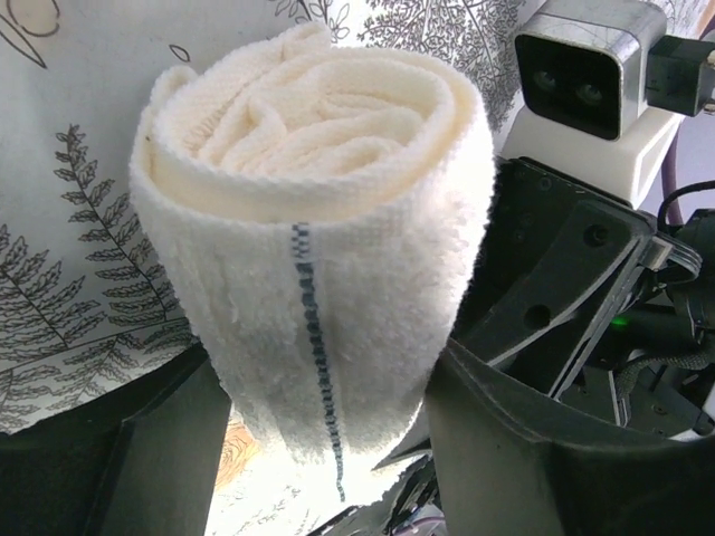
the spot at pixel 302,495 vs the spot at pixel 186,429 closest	The spot at pixel 186,429.
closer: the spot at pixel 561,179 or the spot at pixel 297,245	The spot at pixel 297,245.
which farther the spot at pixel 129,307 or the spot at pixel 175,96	The spot at pixel 129,307.
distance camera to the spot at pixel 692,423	265 mm.
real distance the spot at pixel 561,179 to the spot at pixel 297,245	151 mm.
